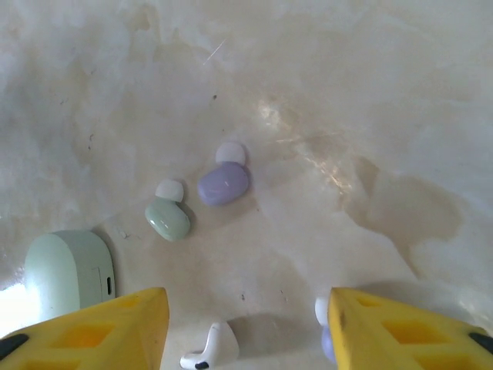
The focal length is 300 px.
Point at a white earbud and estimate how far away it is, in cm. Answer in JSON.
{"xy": [212, 351], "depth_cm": 12.0}
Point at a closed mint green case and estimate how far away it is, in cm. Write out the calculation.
Pixel: (69, 270)
Opposite edges: (24, 283), (111, 256)
Size in pixels = sqrt((111 - 24)^2 + (283 - 256)^2) = 91 px
True size ≈ 4.3 cm
Distance from the camera = focal length * true size / size in pixels = 300 * 4.3 / 91 = 14.2 cm
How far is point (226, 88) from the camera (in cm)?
13.4
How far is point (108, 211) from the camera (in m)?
0.161
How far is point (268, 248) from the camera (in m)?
0.124
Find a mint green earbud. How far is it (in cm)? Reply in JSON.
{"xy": [168, 218], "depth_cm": 13.1}
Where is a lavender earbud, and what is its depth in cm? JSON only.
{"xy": [224, 182], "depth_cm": 11.9}
